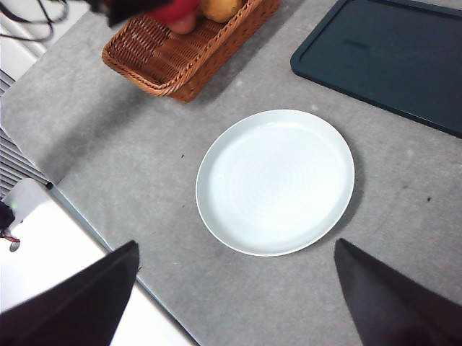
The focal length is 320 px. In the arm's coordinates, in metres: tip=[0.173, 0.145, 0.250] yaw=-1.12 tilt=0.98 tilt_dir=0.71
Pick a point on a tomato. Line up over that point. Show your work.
Tomato: at (172, 14)
Going straight down, the gripper lands at: (324, 326)
Offset right in the picture ≈ -0.142 m
Offset up in the picture ≈ 0.395 m
Picture right, in the arm's axes = (cos(yaw), sin(yaw)) = (cos(-1.12), sin(-1.12)) = (0.436, -0.900)
Picture up, in the arm's axes = (-sin(yaw), cos(yaw)) = (0.900, 0.436)
Move = offset right × picture right + offset up × picture up = -0.142 × (0.436, -0.900) + 0.395 × (0.900, 0.436) = (0.294, 0.300) m
New position = tip + move = (0.173, 0.145) + (0.294, 0.300) = (0.467, 0.445) m
Distance to move = √(0.294² + 0.300²) = 0.420 m
Lined up to begin with (within 0.02 m)? 0.420 ≥ 0.02, so no
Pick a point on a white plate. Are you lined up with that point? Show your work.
White plate: at (275, 183)
Going straight down, the gripper lands at: (324, 326)
Offset right in the picture ≈ -0.032 m
Offset up in the picture ≈ 0.151 m
Picture right, in the arm's axes = (cos(yaw), sin(yaw)) = (cos(-1.12), sin(-1.12)) = (0.436, -0.900)
Picture up, in the arm's axes = (-sin(yaw), cos(yaw)) = (0.900, 0.436)
Move = offset right × picture right + offset up × picture up = -0.032 × (0.436, -0.900) + 0.151 × (0.900, 0.436) = (0.122, 0.095) m
New position = tip + move = (0.173, 0.145) + (0.122, 0.095) = (0.295, 0.240) m
Distance to move = √(0.122² + 0.095²) = 0.155 m
Lined up (within 0.02 m)? 0.155 ≥ 0.02, so no
